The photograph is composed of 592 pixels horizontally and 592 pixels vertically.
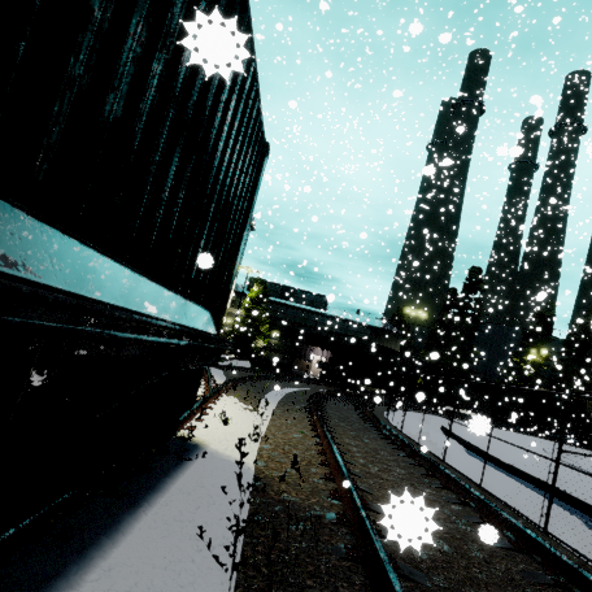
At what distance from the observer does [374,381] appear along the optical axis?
35.6 metres

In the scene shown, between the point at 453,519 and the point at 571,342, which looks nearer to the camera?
the point at 453,519

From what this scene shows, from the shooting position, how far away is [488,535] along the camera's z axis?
380 centimetres

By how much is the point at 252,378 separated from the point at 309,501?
546 inches

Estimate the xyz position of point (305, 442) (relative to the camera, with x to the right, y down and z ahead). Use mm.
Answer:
(169, 2711, 7588)

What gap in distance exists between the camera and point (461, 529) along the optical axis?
4.92 meters

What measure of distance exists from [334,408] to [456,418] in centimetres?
2303

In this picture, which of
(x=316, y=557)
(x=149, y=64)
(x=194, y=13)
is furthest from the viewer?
(x=316, y=557)

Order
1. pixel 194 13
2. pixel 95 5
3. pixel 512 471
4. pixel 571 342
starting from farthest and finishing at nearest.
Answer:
1. pixel 571 342
2. pixel 512 471
3. pixel 194 13
4. pixel 95 5

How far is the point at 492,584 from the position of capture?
3581 mm

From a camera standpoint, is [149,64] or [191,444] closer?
[149,64]

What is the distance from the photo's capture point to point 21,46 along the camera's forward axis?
126 centimetres

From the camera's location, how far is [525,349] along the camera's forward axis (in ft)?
180

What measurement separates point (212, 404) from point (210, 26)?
8.26 m

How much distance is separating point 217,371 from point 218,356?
12.3m

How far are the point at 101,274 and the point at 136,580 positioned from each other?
1726mm

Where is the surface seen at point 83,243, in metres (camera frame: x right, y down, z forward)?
(-0.92, -0.22, 1.76)

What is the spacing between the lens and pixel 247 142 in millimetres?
4663

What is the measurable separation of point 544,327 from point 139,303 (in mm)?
59098

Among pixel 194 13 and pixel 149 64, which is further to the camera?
pixel 194 13

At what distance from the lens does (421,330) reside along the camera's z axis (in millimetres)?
79309

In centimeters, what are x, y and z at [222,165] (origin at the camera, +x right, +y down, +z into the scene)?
(-67, -117, 379)

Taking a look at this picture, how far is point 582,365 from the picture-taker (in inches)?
2126
